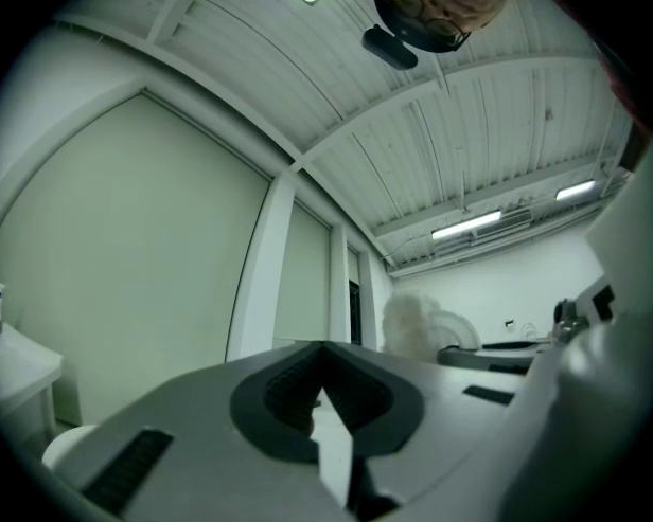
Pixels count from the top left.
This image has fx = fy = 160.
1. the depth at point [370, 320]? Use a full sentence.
Point [370, 320] has a depth from the camera of 236.3 cm.
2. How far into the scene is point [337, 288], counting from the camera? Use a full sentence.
Looking through the camera, point [337, 288] is about 178.7 cm away.
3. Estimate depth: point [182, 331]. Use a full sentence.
Along the camera's viewing axis, point [182, 331] is 54.0 cm out.
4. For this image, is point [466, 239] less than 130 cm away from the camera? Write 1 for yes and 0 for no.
0
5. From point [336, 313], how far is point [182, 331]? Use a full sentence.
Point [336, 313] and point [182, 331] are 139.1 cm apart.
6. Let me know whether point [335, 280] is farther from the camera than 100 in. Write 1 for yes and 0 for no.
0
